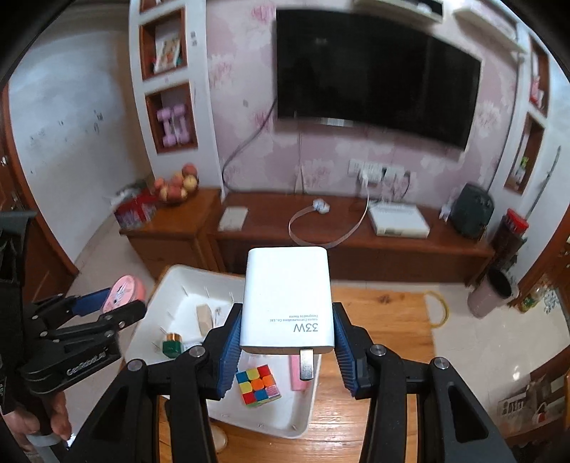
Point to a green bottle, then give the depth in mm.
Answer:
[172,346], 328 mm

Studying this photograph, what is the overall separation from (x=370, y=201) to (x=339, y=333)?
1.227m

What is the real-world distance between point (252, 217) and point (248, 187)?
0.279 meters

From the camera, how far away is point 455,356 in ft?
2.844

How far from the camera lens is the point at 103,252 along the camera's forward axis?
1425 mm

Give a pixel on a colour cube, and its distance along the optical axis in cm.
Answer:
(258, 388), 27.6 cm

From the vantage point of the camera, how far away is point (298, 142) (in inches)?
41.08

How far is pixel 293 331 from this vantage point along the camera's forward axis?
0.303 ft

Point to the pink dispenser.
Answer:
(123, 289)

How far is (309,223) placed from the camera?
1064 millimetres

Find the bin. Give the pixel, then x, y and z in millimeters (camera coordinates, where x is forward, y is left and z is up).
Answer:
[171, 285], at (394, 235, -68)

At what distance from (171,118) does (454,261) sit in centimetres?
180.1

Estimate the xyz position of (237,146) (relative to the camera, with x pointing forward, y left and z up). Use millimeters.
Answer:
(1079, 280, 574)

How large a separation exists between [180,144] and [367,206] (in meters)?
1.078

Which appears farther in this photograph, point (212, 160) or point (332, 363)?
point (212, 160)

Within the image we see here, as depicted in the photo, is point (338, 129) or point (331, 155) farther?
point (331, 155)

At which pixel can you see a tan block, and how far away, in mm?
(204,317), 371 mm

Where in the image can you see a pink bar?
(298,374)

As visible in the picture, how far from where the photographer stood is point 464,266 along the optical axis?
1.054m

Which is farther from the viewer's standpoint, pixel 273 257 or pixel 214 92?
pixel 214 92

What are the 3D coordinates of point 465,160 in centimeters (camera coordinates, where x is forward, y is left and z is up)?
(93.0, -107.8, 55.8)

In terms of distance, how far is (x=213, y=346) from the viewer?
7.8 cm

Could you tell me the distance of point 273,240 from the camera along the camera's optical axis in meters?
1.009
